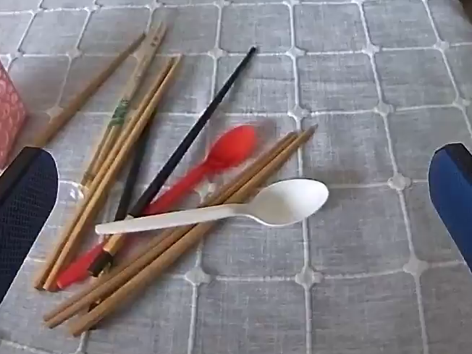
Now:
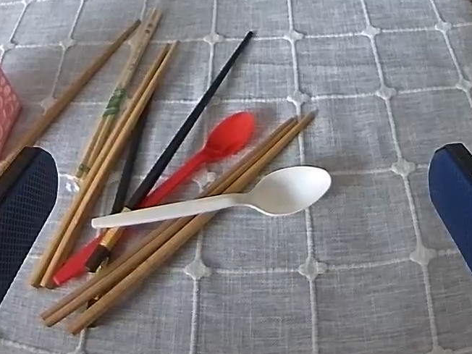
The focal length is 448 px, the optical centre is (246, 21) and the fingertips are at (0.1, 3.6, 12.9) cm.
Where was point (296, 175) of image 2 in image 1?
[295, 188]
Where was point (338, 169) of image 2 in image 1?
[335, 182]
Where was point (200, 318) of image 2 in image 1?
[198, 323]
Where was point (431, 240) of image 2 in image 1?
[424, 252]
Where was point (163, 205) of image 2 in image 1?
[166, 213]
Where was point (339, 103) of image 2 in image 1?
[338, 118]
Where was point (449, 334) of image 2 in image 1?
[439, 344]
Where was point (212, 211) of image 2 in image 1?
[212, 220]
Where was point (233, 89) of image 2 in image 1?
[235, 103]
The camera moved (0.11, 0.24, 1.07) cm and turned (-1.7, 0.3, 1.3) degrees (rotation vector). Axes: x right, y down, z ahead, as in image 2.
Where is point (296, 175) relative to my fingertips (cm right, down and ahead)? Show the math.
In image 1: (295, 188)
Lens distortion: small
With the camera's turn undone = (295, 188) rotated by (1.7, -0.3, -1.3) degrees = (296, 172)
Disparity in y = 172 - 175 = -3 px, too small to triangulate
Depth ≈ 29.3 cm
Right of the camera ≈ 3.5 cm
Down from the camera ≈ 10.6 cm
From the fingertips = (right, down, depth) - fingertips = (3.5, 10.6, 29.3) - (0.1, 3.6, 12.9) = (3.4, 7.0, 16.4) cm
If I closed now, would that point be between the fingertips? no
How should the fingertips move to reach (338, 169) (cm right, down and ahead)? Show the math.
In image 1: (335, 182)
Lens distortion: too large to triangulate
Depth ≈ 30.0 cm
Right of the camera ≈ 6.5 cm
Down from the camera ≈ 10.5 cm
From the fingertips = (right, down, depth) - fingertips = (6.5, 10.5, 30.0) - (0.1, 3.6, 12.9) = (6.4, 6.9, 17.1) cm
If I closed now, would that point be between the fingertips? no
